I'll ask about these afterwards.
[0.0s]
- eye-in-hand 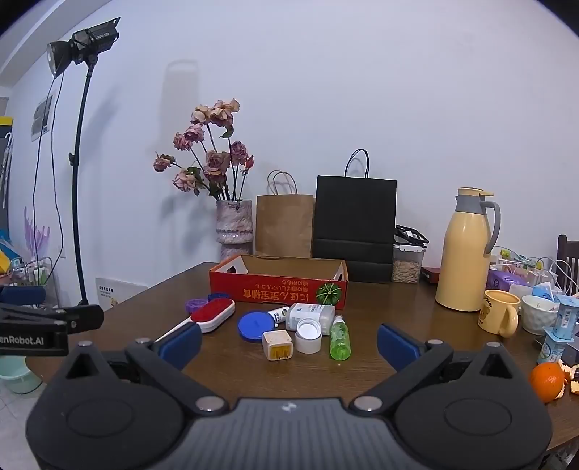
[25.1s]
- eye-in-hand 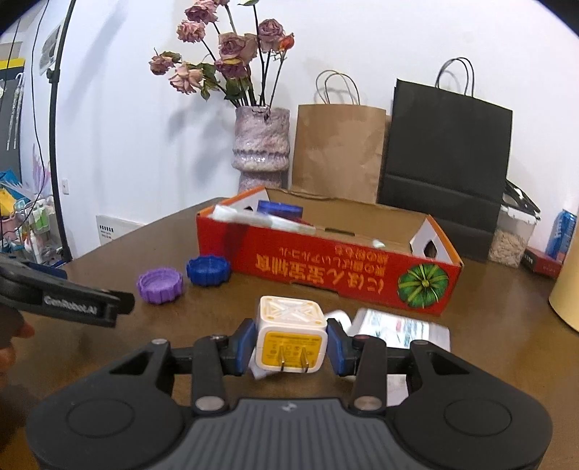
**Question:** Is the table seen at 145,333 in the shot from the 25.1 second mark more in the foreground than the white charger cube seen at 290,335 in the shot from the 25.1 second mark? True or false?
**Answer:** false

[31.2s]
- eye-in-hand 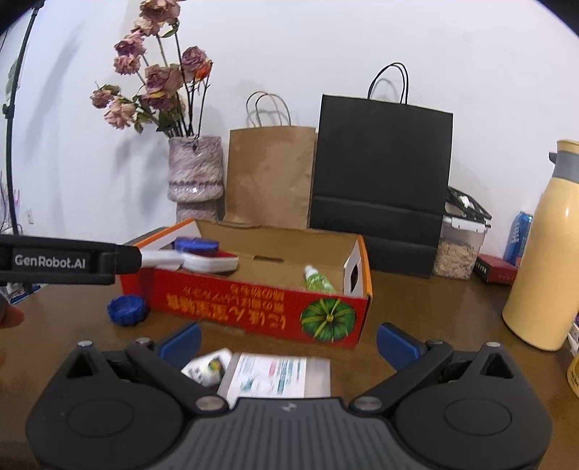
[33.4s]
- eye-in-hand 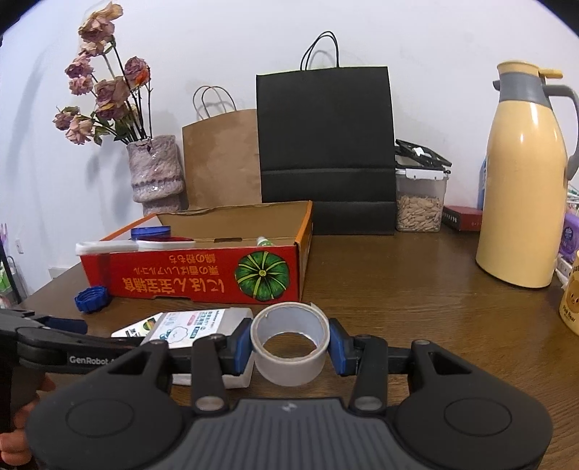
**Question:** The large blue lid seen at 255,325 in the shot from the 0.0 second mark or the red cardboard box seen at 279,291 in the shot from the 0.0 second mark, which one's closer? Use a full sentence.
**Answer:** Comparing how far the red cardboard box seen at 279,291 in the shot from the 0.0 second mark and the large blue lid seen at 255,325 in the shot from the 0.0 second mark are from the camera, the nearer is the large blue lid.

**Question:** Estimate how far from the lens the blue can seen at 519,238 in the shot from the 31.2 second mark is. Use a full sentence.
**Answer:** The estimated depth of the blue can seen at 519,238 in the shot from the 31.2 second mark from the camera is 46.2 centimetres.

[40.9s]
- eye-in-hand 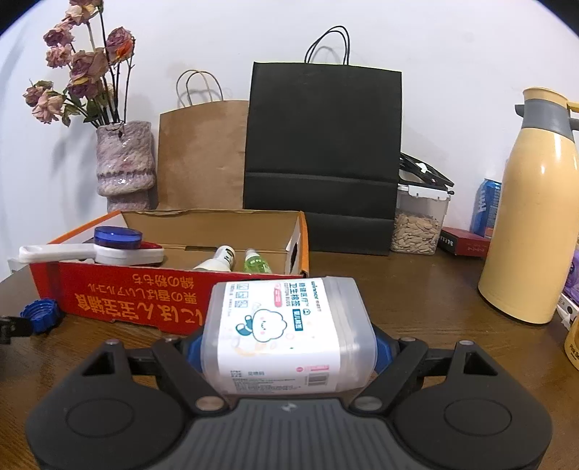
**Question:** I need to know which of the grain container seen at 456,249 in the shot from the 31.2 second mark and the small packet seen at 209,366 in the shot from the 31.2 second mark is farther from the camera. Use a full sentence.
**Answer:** For the grain container seen at 456,249 in the shot from the 31.2 second mark versus the small packet seen at 209,366 in the shot from the 31.2 second mark, the deeper object is the grain container.

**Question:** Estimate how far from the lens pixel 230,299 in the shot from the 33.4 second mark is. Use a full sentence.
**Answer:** The z-distance from the camera to pixel 230,299 in the shot from the 33.4 second mark is 29.9 centimetres.

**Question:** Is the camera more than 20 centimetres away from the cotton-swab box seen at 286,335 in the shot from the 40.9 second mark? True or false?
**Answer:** false

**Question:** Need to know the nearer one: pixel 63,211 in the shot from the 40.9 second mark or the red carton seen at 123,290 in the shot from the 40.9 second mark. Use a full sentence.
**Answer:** Between pixel 63,211 in the shot from the 40.9 second mark and the red carton seen at 123,290 in the shot from the 40.9 second mark, the one that comes first in depth is the red carton seen at 123,290 in the shot from the 40.9 second mark.

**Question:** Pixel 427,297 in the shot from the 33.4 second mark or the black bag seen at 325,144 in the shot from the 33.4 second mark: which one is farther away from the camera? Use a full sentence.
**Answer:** Between pixel 427,297 in the shot from the 33.4 second mark and the black bag seen at 325,144 in the shot from the 33.4 second mark, the more distant from the lens is the black bag seen at 325,144 in the shot from the 33.4 second mark.

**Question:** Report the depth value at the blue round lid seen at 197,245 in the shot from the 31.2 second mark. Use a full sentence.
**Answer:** The blue round lid seen at 197,245 in the shot from the 31.2 second mark is at a depth of 35.2 centimetres.

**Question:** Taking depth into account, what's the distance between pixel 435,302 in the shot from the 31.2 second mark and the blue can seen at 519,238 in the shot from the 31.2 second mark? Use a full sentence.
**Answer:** Pixel 435,302 in the shot from the 31.2 second mark and the blue can seen at 519,238 in the shot from the 31.2 second mark are 33.4 centimetres apart.

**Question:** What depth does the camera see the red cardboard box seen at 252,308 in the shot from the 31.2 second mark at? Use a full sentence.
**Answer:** From the lens, the red cardboard box seen at 252,308 in the shot from the 31.2 second mark is about 28.9 centimetres away.

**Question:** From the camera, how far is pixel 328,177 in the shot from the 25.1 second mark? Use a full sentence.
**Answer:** Along the camera's viewing axis, pixel 328,177 in the shot from the 25.1 second mark is 55.3 centimetres out.

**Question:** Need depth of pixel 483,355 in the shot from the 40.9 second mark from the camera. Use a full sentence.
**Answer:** Pixel 483,355 in the shot from the 40.9 second mark sits 7.1 centimetres from the camera.

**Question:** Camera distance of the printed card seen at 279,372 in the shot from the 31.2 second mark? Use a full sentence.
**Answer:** The distance from the camera to the printed card seen at 279,372 in the shot from the 31.2 second mark is 19.6 centimetres.

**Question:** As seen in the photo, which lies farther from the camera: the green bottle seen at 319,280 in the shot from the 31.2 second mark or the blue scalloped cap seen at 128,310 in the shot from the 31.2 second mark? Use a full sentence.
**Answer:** Of the green bottle seen at 319,280 in the shot from the 31.2 second mark and the blue scalloped cap seen at 128,310 in the shot from the 31.2 second mark, the one farther from the camera is the green bottle.

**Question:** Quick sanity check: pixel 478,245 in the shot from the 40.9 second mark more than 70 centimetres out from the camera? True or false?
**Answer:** false

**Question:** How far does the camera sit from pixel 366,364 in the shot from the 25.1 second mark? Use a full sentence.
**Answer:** In camera coordinates, pixel 366,364 in the shot from the 25.1 second mark has a depth of 7.7 centimetres.

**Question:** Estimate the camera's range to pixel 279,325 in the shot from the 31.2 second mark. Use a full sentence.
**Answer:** The distance between the lens and pixel 279,325 in the shot from the 31.2 second mark is 29.1 centimetres.

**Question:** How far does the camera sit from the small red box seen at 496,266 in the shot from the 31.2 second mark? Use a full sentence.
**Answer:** The small red box seen at 496,266 in the shot from the 31.2 second mark has a depth from the camera of 44.7 centimetres.

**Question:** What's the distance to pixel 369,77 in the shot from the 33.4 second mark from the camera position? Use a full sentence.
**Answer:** Seen from the camera, pixel 369,77 in the shot from the 33.4 second mark lies at a depth of 38.4 centimetres.

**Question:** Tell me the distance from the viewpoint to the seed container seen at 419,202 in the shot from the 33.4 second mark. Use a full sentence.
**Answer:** The seed container seen at 419,202 in the shot from the 33.4 second mark lies at roughly 46.4 centimetres from the camera.

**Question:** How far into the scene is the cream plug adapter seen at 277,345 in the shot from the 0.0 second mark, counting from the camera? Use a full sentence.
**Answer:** The range from the camera to the cream plug adapter seen at 277,345 in the shot from the 0.0 second mark is 39.1 centimetres.

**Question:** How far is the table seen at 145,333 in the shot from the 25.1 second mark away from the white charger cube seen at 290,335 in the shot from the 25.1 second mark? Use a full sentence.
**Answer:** A string stretched from the table seen at 145,333 in the shot from the 25.1 second mark to the white charger cube seen at 290,335 in the shot from the 25.1 second mark would measure 17.3 centimetres.

